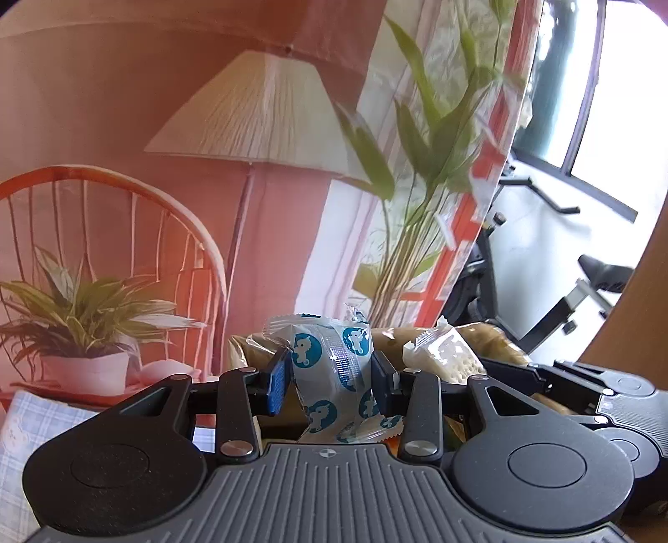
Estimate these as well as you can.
How much further from the camera does the surface at <390, 313> appear to be than the surface at <342, 269>? -> Roughly 108 millimetres.
Range to the white snack packet at pixel <334, 367>? -> I'd say 130 millimetres.
What's the length of the vector from the surface at <390, 313> to the white snack packet at pixel <334, 367>? -> Estimated: 464 millimetres.
Need depth of the surface at <371, 133> from the camera. -> 358 millimetres from the camera.
Please tell me the depth of the surface at <120, 303> as seen from the camera. -> Approximately 313 millimetres.
